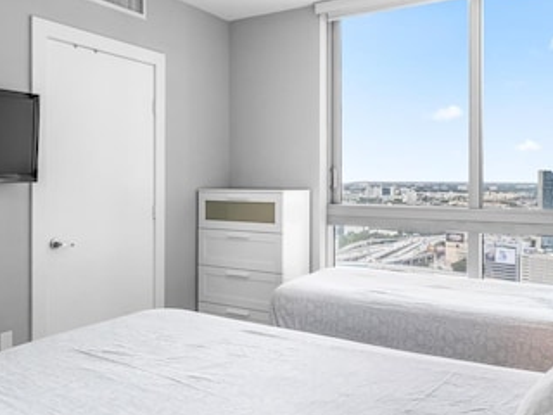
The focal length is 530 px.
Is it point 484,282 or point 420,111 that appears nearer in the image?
point 484,282

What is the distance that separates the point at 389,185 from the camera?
13.5ft

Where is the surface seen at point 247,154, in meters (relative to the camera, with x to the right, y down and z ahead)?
(-0.25, -0.46, 4.58)

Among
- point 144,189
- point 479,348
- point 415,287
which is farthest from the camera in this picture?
point 144,189

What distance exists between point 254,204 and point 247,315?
2.73 feet

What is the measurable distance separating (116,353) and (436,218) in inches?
105

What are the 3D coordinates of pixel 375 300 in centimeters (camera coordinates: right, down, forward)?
(53, 50, 292)

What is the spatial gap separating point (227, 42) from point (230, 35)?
73mm

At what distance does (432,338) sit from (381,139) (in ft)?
6.10

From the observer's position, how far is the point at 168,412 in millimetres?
1435

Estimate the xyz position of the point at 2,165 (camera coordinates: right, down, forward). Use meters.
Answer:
(-1.40, -0.22, 2.70)

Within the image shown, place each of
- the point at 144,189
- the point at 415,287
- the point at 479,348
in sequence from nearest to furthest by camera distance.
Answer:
1. the point at 479,348
2. the point at 415,287
3. the point at 144,189

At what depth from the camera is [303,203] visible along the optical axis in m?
4.14

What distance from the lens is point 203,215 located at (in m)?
4.28

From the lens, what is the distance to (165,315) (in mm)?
2361

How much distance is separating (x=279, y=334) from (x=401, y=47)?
273 centimetres

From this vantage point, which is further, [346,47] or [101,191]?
[346,47]

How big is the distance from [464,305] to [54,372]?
1.98 meters

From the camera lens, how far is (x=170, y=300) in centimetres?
406

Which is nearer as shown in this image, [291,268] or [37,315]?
[37,315]

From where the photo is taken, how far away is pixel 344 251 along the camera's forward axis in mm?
4314

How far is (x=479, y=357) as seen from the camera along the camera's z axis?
2.60 m

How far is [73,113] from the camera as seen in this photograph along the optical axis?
3.25m
